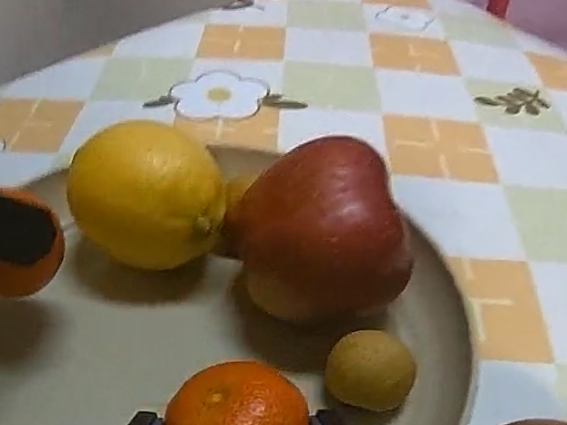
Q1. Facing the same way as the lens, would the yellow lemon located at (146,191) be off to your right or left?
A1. left

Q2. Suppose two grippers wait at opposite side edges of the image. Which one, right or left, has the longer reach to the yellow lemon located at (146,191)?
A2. right

